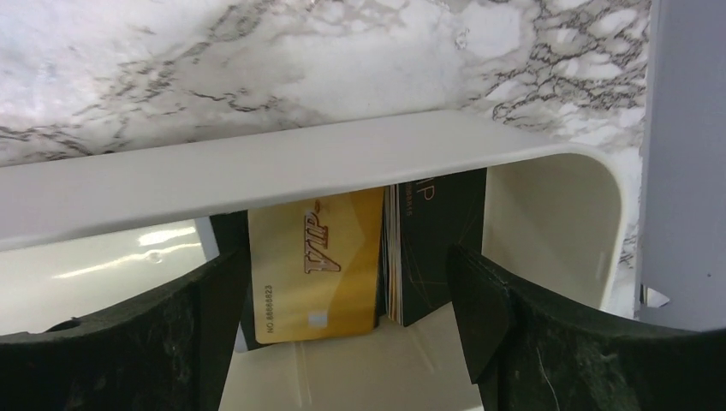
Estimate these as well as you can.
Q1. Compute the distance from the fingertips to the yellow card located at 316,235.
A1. approximately 16 millimetres

